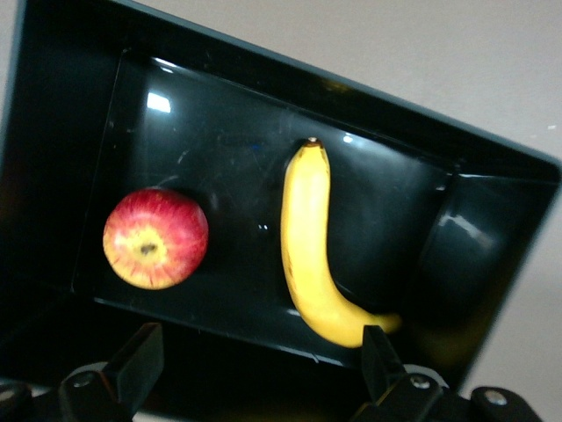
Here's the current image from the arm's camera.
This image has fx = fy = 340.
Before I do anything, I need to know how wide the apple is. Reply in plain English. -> About 71 mm, judging by the image.
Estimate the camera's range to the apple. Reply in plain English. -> Looks like 233 mm.
